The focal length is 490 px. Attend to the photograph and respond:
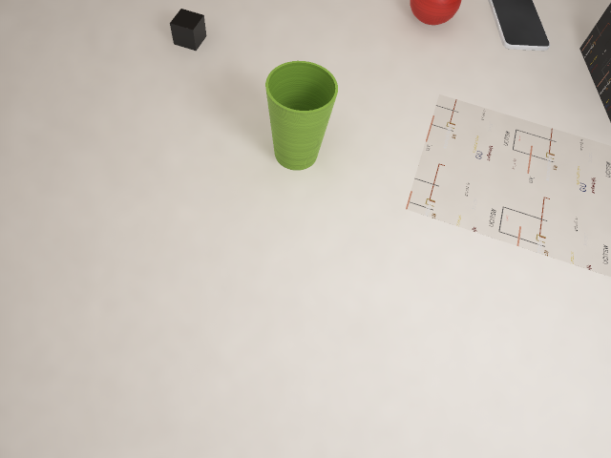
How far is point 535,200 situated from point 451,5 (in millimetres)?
326

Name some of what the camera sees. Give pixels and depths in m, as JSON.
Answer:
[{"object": "cup", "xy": [295, 125], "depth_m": 0.524}, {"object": "cube", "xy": [188, 30], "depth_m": 0.675}]

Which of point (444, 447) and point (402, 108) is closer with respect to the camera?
point (444, 447)

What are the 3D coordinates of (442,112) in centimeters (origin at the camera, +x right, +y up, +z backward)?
(19.1, 16.3, -67.7)

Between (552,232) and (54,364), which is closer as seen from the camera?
(54,364)

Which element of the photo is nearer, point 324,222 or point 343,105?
point 324,222

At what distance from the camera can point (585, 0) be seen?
837 mm

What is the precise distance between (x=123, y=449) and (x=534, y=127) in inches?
24.98

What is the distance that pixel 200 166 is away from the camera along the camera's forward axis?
600 mm

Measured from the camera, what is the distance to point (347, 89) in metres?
0.686

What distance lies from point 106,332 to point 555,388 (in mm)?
456

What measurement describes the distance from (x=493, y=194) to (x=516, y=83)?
0.708ft

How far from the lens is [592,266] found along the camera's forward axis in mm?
568

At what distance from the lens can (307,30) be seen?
74.5 centimetres

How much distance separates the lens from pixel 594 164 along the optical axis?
0.648m

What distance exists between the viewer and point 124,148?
605mm

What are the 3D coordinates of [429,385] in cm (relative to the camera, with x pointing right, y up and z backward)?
(12.3, -15.6, -48.4)

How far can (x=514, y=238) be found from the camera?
1.903ft
